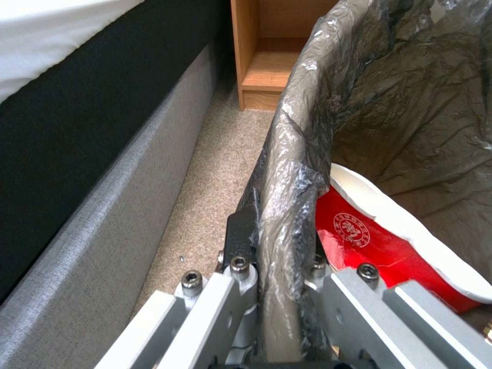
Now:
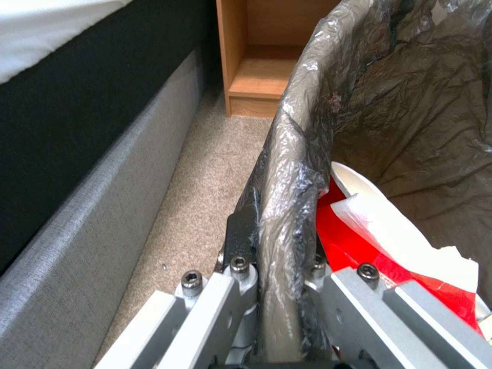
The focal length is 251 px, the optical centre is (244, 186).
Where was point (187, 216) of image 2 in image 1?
[202, 209]
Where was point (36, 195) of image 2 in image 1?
[63, 187]
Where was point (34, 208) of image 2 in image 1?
[61, 200]
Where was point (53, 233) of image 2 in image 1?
[79, 224]
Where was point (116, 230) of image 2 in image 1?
[135, 223]
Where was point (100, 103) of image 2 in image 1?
[121, 98]
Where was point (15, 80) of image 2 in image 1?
[44, 76]
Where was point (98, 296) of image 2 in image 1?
[119, 286]
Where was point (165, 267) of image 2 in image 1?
[183, 259]
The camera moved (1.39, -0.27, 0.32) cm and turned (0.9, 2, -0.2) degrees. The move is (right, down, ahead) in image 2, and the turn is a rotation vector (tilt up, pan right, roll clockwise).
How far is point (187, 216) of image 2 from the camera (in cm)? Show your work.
Match in image 1: (202, 209)
Lens distortion: small, but non-square pixels can throw off triangulation
Estimated depth ≈ 57.1 cm
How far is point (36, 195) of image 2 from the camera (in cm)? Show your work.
Match in image 1: (63, 187)
Lens distortion: small
Without the rotation = (63, 187) rotated by (-0.9, -2, 0.2) degrees = (49, 190)
Parallax in x = 49 − 36 = 13 px
Pixels from centre = 49 − 244 = -195 px
Depth = (focal length × move right − pixels from centre × move ahead) / parallax = (251 × 1.39 − (-195) × 0.32) / 13 = (348.89 − (-62.4)) / 13 = 411.29 / 13 = 31.6 cm
